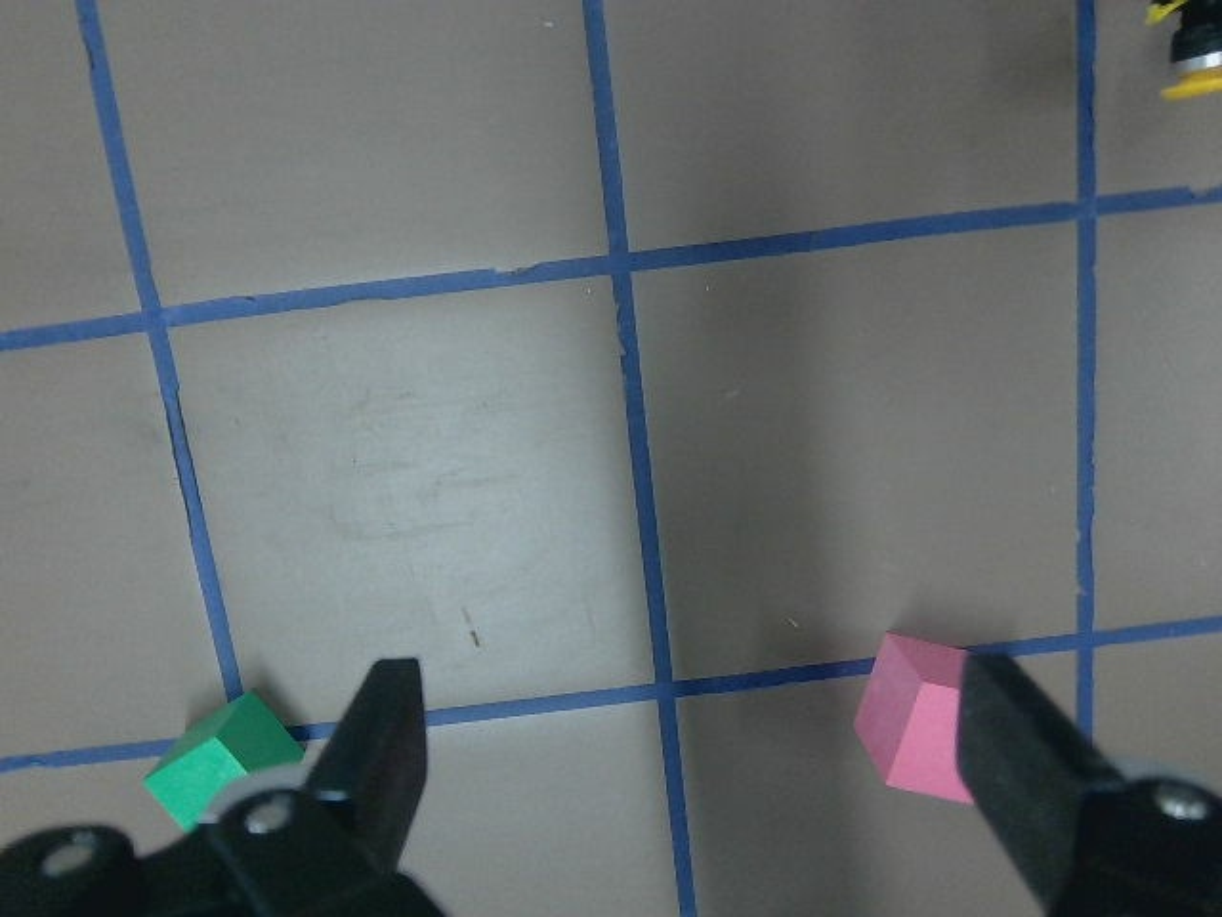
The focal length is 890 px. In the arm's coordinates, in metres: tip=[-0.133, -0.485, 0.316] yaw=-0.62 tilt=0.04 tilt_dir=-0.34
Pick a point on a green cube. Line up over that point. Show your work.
Green cube: at (239, 740)
Spot straight below the gripper: (636, 413)
Error right in the picture: about -0.211 m
Error up in the picture: about -0.162 m
Picture right, in the arm's axes = (cos(yaw), sin(yaw)) = (cos(-0.62), sin(-0.62)) = (0.814, -0.581)
Picture up, in the arm's axes = (-sin(yaw), cos(yaw)) = (0.581, 0.814)
Move = error right * picture right + error up * picture up = -0.211 * (0.814, -0.581) + (-0.162) * (0.581, 0.814) = (-0.266, -0.009) m
Target = tip + move = (-0.133, -0.485) + (-0.266, -0.009) = (-0.399, -0.494) m
Distance to move = sqrt((-0.266)^2 + (-0.009)^2) = 0.266 m
Already lined up (within 0.02 m)? 0.266 >= 0.02, so no
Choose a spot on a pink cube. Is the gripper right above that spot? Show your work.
Pink cube: at (905, 725)
Spot straight below the gripper: (636, 413)
Error right in the picture: about 0.130 m
Error up in the picture: about -0.152 m
Picture right, in the arm's axes = (cos(yaw), sin(yaw)) = (cos(-0.62), sin(-0.62)) = (0.814, -0.581)
Picture up, in the arm's axes = (-sin(yaw), cos(yaw)) = (0.581, 0.814)
Move = error right * picture right + error up * picture up = 0.130 * (0.814, -0.581) + (-0.152) * (0.581, 0.814) = (0.018, -0.199) m
Target = tip + move = (-0.133, -0.485) + (0.018, -0.199) = (-0.115, -0.684) m
Distance to move = sqrt(0.018^2 + (-0.199)^2) = 0.200 m
Lined up (within 0.02 m)? 0.200 >= 0.02, so no
